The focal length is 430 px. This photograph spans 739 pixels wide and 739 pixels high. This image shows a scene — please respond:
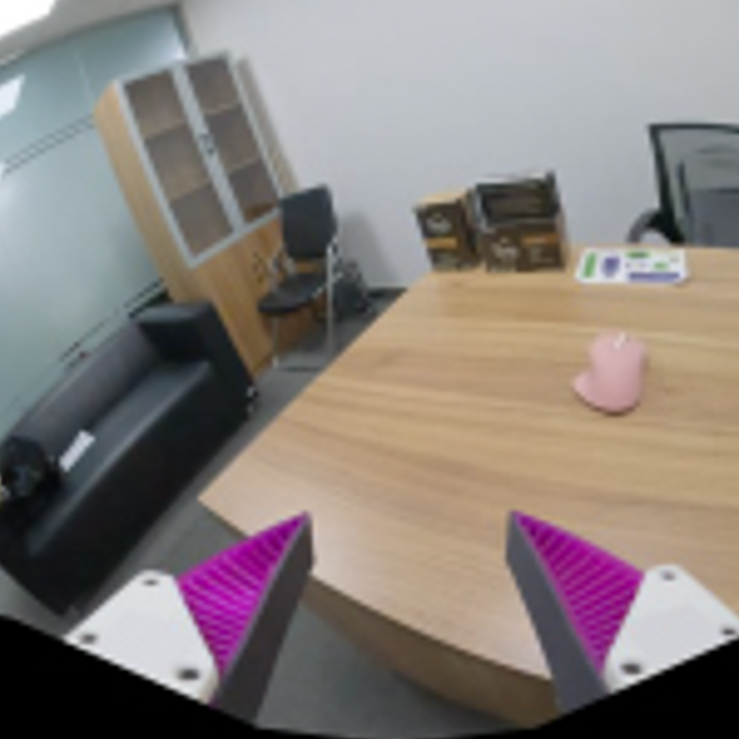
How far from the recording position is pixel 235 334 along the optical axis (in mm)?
2425

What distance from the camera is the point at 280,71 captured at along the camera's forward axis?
2157 mm

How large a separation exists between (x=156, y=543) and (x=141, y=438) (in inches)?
18.51

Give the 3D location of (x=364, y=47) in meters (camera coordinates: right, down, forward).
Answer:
(-0.056, -1.674, 1.808)

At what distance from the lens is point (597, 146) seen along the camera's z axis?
1506mm

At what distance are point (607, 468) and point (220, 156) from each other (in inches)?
101.81

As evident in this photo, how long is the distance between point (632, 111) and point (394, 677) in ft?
7.13

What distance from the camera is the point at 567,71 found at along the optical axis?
4.502 ft

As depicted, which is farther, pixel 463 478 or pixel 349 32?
pixel 349 32

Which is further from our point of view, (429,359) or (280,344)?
(280,344)

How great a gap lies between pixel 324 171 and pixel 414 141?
66.5 cm

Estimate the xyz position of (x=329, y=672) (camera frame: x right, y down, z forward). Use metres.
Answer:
(-0.125, 0.841, 0.985)

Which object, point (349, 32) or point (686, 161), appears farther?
point (349, 32)

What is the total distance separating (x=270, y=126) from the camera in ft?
8.01

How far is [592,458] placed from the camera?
38.0 centimetres

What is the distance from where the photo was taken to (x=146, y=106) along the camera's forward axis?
183.0 cm

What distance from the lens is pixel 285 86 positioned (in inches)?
87.04

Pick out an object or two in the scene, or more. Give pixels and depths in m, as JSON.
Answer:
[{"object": "long wooden table", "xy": [438, 468], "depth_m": 0.449}, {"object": "black office chair", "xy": [721, 185], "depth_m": 0.890}, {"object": "wooden cabinet", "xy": [200, 156], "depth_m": 2.157}, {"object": "small pink mouse", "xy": [612, 374], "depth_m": 0.437}, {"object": "black sofa", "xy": [116, 438], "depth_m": 1.716}]
